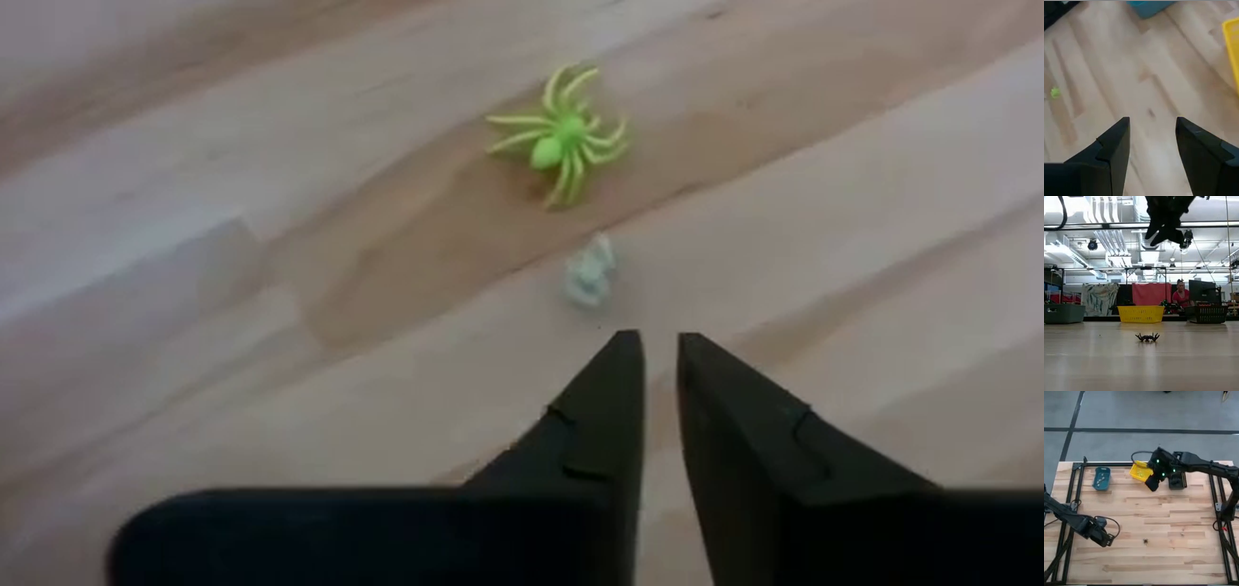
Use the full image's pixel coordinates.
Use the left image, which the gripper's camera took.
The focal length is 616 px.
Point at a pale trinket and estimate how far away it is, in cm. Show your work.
Location: (591, 271)
Edges: (589, 240), (589, 306)
Size in pixels = 306 - 240 = 66 px
Physical size ~ 1.8 cm
Depth = focal length * physical size / size in pixels = 616 * 1.8 / 66 = 16.8 cm
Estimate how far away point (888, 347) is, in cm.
18.6
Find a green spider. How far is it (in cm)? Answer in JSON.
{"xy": [560, 136], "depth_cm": 14.7}
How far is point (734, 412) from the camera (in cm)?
7.3
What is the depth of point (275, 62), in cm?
13.3
